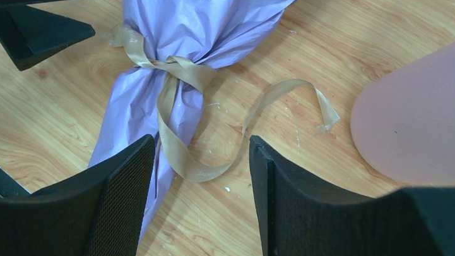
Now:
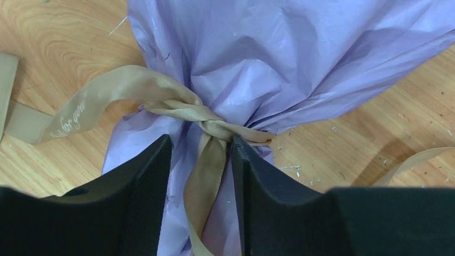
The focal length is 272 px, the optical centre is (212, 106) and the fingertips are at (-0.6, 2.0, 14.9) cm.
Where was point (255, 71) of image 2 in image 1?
[187, 42]
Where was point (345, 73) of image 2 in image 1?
[227, 39]
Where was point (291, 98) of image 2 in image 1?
[204, 52]
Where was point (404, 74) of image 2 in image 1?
[256, 40]
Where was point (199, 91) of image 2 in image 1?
[161, 57]
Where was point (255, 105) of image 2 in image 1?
[187, 58]
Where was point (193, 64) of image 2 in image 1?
[158, 42]
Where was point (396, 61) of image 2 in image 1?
[249, 33]
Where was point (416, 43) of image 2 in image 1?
[255, 24]
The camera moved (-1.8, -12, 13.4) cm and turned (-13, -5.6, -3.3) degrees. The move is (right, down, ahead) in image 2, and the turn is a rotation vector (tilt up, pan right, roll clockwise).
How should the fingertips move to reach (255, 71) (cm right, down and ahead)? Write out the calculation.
Match in image 1: (187, 42)
Lens distortion: small
With the camera's turn undone = (187, 42) rotated by (13, 5.6, 3.3) degrees = (219, -28)
Disparity in y = -28 - 71 = -99 px
Pixels from centre = -28 - 106 = -134 px
Depth = (focal length * move down - pixels from centre * move ahead) / disparity = (272 * (-12) - (-134) * 13.4) / (-99) = (-3264 - (-1795.6)) / (-99) = -1468.4 / (-99) = 14.8 cm
Right of the camera = (x - centre x) * depth / focal length = (255 - 212) * 14.8 / 272 = 2.3 cm
Down from the camera = (y - centre y) * depth / focal length = (71 - 106) * 14.8 / 272 = -1.9 cm
Offset = (right, down, depth) - fingertips = (2.3, -1.9, 14.8) - (-0.6, 2.0, 14.9) = (2.9, -3.9, -0.1) cm
If I closed now, would that point be between the fingertips? no
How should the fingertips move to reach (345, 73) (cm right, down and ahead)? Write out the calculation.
Match in image 1: (227, 39)
Lens distortion: small
With the camera's turn undone = (227, 39) rotated by (13, 5.6, 3.3) degrees = (263, -31)
Disparity in y = -31 - 73 = -104 px
Pixels from centre = -31 - 106 = -137 px
Depth = (focal length * move down - pixels from centre * move ahead) / disparity = (272 * (-12) - (-137) * 13.4) / (-104) = (-3264 - (-1835.8)) / (-104) = -1428.2 / (-104) = 13.7 cm
Right of the camera = (x - centre x) * depth / focal length = (345 - 212) * 13.7 / 272 = 6.7 cm
Down from the camera = (y - centre y) * depth / focal length = (73 - 106) * 13.7 / 272 = -1.7 cm
Offset = (right, down, depth) - fingertips = (6.7, -1.7, 13.7) - (-0.6, 2.0, 14.9) = (7.3, -3.7, -1.2) cm
If I closed now, would that point be between the fingertips? no
